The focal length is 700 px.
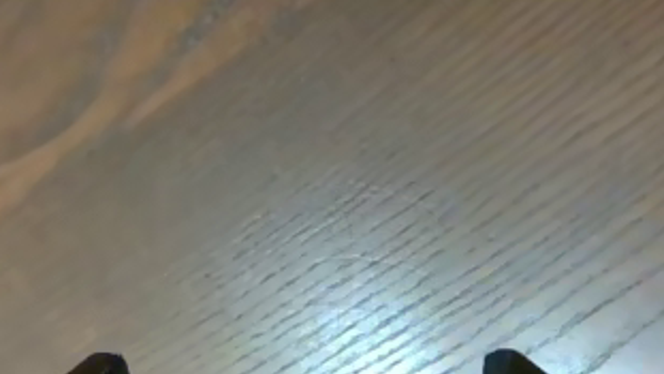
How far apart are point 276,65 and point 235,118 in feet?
0.080

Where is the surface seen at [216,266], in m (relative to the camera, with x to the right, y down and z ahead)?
(-0.044, 0.029, 0.261)

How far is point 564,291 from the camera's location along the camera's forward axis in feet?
0.822

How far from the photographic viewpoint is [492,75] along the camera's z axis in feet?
0.765

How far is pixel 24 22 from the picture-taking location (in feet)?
0.800

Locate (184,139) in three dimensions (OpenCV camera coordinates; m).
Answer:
(-0.054, -0.017, 0.249)

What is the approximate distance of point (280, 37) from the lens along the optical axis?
0.776ft

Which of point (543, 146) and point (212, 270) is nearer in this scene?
point (543, 146)

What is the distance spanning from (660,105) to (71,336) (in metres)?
0.234

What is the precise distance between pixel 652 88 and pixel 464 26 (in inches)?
2.52

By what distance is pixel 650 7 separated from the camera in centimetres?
22.3

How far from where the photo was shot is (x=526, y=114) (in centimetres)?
23.6

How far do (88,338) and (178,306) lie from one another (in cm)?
4.2

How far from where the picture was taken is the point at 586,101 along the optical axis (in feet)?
0.763

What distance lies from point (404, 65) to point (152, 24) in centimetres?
8.9

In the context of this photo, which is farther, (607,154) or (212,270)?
(212,270)

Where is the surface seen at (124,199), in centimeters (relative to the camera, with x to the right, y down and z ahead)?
(-7.8, 0.5, 25.8)

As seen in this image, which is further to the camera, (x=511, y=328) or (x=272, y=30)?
(x=511, y=328)

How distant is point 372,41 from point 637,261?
0.119 metres

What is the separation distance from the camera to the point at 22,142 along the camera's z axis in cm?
25.6

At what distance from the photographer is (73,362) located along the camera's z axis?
27.9 cm
